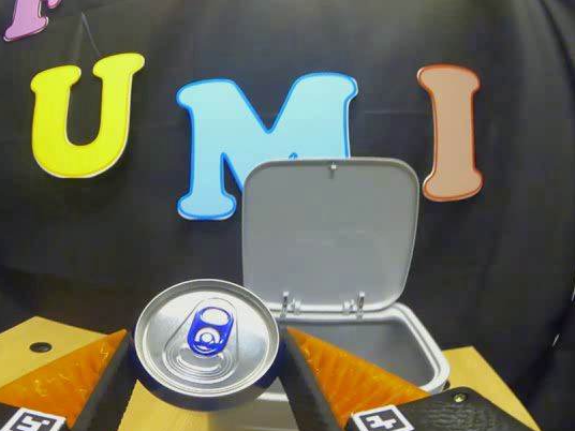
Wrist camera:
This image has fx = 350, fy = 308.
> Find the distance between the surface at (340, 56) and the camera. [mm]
~593mm
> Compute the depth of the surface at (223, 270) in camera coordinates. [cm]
~65.9cm
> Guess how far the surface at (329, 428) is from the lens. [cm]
~7.5cm
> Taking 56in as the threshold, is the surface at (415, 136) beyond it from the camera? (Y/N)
N
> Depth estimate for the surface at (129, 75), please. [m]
~0.594m
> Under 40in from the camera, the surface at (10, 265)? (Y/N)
Y
